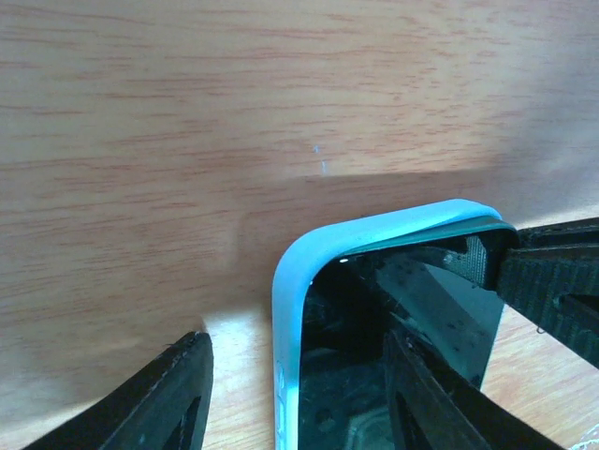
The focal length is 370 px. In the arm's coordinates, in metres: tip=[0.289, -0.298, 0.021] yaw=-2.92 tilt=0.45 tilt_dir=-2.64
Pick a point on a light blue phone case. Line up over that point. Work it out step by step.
Light blue phone case: at (323, 244)
Spot straight below the gripper: (299, 352)
Error right in the picture ~ 0.005 m
Error up in the picture ~ 0.031 m
Picture right, in the arm's axes = (cos(yaw), sin(yaw)) = (cos(-2.92), sin(-2.92)) = (-0.976, -0.220)
Picture up, in the arm's axes = (-sin(yaw), cos(yaw)) = (0.220, -0.976)
Move = error right * picture right + error up * picture up = 0.005 * (-0.976, -0.220) + 0.031 * (0.220, -0.976) = (0.002, -0.031) m
Target = tip + move = (0.289, -0.298) + (0.002, -0.031) = (0.291, -0.329) m
Length of the move = sqrt(0.002**2 + (-0.031)**2) = 0.031 m
Lined up before moving (within 0.02 m)? 0.031 >= 0.02, so no
